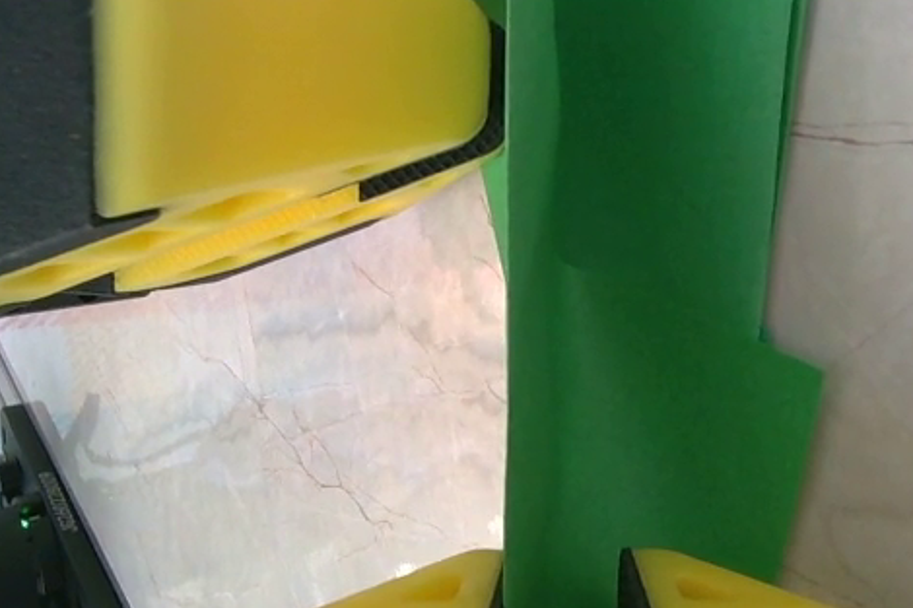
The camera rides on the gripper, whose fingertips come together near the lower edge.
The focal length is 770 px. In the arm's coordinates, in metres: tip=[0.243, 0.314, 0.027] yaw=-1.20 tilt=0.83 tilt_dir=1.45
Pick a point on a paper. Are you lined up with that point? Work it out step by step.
Paper: pixel (642, 220)
Spot straight below the gripper: (583, 579)
Offset right in the picture ≈ 0.000 m
Offset up in the picture ≈ 0.045 m
Picture right, in the arm's axes = (cos(yaw), sin(yaw)) = (cos(-1.20), sin(-1.20)) = (0.362, -0.932)
Picture up, in the arm's axes = (-sin(yaw), cos(yaw)) = (0.932, 0.362)
Move = offset right × picture right + offset up × picture up = 0.000 × (0.362, -0.932) + 0.045 × (0.932, 0.362) = (0.042, 0.016) m
New position = tip + move = (0.243, 0.314) + (0.042, 0.016) = (0.285, 0.330) m
Distance to move = √(0.042² + 0.016²) = 0.045 m
Lined up (within 0.02 m)? 0.045 ≥ 0.02, so no
